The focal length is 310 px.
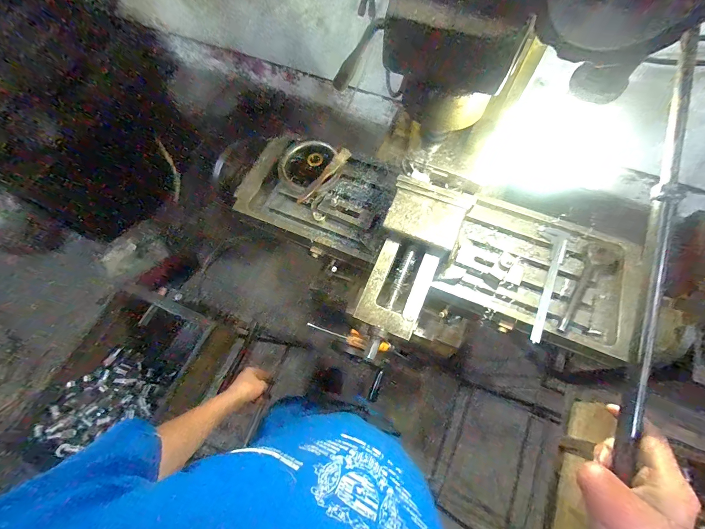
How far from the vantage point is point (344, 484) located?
0.27 metres

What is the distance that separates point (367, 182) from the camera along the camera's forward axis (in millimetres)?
689

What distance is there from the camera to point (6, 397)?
0.55 m

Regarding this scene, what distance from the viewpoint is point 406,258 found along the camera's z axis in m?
0.54

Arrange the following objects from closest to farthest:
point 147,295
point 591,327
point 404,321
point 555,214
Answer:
1. point 404,321
2. point 591,327
3. point 555,214
4. point 147,295

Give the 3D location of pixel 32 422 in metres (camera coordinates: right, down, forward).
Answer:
(-0.595, 0.294, 0.579)

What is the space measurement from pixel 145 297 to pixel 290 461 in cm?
64.0

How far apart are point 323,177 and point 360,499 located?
54.1cm

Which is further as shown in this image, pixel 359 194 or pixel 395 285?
pixel 359 194

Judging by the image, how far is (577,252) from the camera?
1.981ft

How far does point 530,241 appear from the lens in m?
0.62

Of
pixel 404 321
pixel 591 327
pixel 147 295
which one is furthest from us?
pixel 147 295

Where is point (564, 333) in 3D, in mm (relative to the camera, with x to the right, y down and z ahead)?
(372, 121, 546)

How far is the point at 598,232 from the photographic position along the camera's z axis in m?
0.60

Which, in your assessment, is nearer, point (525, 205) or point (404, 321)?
point (404, 321)

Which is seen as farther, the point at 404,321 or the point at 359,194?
the point at 359,194

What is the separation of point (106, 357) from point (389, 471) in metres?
0.67

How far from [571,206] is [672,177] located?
402mm

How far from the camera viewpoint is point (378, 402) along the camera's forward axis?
2.490 ft

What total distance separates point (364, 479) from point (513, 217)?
0.58 meters

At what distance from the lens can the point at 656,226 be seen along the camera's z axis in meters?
0.27

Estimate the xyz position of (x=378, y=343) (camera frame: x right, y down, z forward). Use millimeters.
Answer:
(41, 123, 485)

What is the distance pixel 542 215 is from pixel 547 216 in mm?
11
